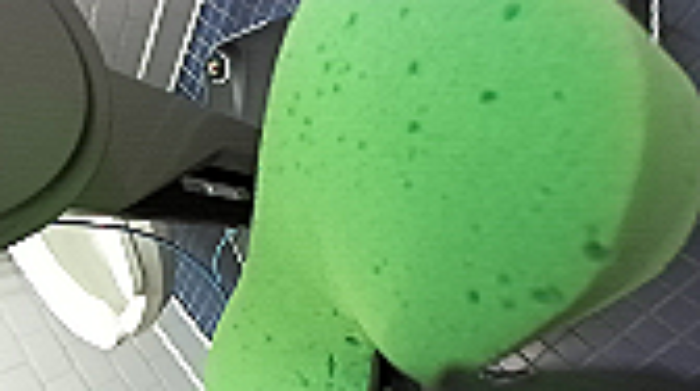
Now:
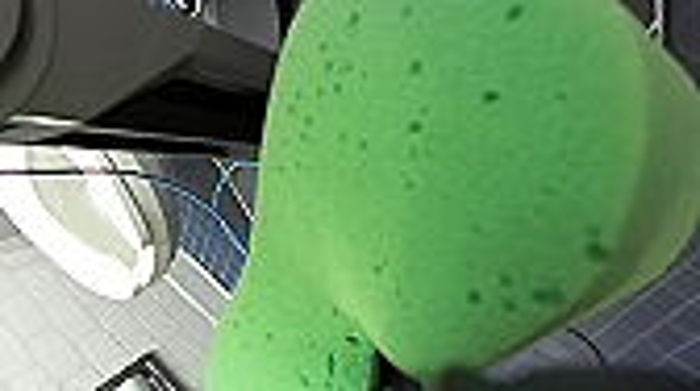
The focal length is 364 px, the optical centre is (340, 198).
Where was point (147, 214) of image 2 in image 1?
[147, 267]
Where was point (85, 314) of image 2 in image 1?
[61, 353]
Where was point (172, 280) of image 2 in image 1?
[159, 330]
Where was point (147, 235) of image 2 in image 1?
[142, 285]
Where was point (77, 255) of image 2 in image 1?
[66, 294]
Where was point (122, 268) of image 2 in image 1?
[110, 313]
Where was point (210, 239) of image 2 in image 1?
[201, 290]
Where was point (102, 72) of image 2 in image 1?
[137, 171]
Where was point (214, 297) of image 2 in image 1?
[195, 347]
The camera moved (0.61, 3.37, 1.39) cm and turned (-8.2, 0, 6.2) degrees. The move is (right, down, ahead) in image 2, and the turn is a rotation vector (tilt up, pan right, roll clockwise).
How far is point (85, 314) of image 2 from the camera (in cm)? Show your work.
Match in image 1: (61, 353)
Lens distortion: small
With the camera's turn undone = (61, 353) rotated by (8.2, 0, -6.2) degrees = (91, 322)
Shift in y = 322 - 314 = 8 px, too small to triangulate
Depth ~ 113.2 cm
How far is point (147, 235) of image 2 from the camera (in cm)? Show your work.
Match in image 1: (142, 285)
Lens distortion: small
With the camera's turn undone = (142, 285) rotated by (8.2, 0, -6.2) degrees = (155, 252)
Shift in y = 252 - 235 = 17 px
Pixels from centre = 252 - 198 = 54 px
Depth = (focal length * move down - pixels from centre * move ahead) / shift = (364 * 3.37 - 54 * 1.39) / 17 = (1226.68 - 75.06) / 17 = 1151.62 / 17 = 67.7 cm
